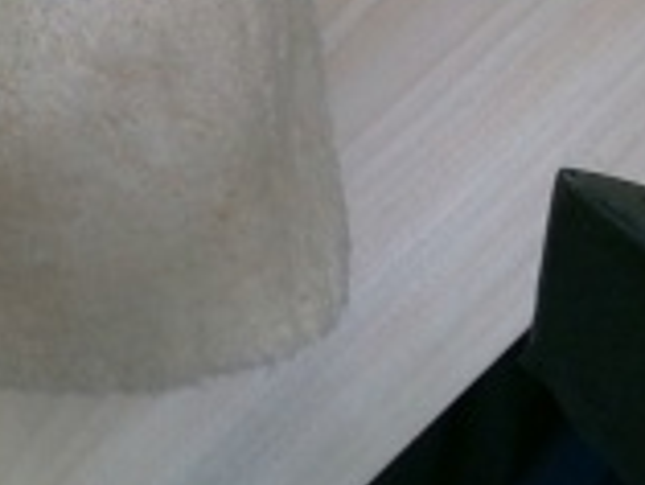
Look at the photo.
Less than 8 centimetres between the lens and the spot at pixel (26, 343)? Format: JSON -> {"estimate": false}
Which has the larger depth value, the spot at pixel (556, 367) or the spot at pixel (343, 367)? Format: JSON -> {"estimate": "spot at pixel (343, 367)"}
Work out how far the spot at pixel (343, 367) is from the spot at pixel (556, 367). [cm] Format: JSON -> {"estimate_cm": 10.9}
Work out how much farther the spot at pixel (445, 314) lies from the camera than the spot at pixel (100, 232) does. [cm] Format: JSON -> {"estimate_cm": 9.7}
